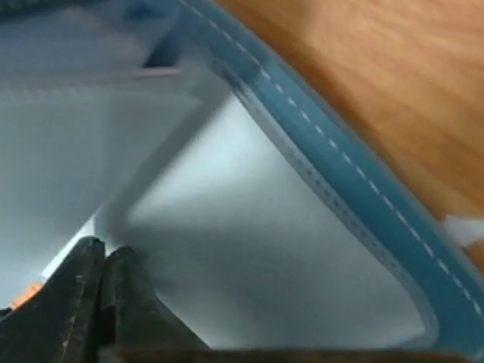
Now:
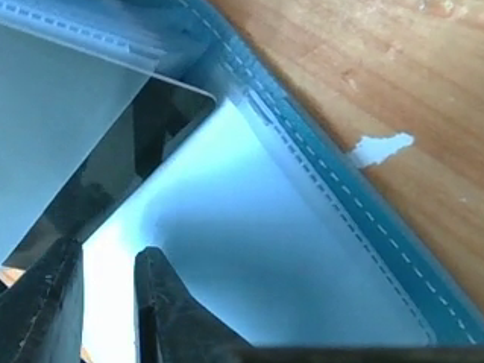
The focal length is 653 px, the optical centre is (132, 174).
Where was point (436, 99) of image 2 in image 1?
out of view
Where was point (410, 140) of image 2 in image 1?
out of view
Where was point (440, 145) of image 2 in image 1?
out of view
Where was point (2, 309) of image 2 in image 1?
on the gripper
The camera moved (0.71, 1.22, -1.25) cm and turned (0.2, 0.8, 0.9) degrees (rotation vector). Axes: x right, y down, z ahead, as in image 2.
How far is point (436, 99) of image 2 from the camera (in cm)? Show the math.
Same point in image 1: out of view, so can't triangulate
Depth by eye ≈ 10.1 cm
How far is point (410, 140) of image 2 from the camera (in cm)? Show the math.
Same point in image 1: out of view, so can't triangulate
Depth by eye ≈ 10.6 cm
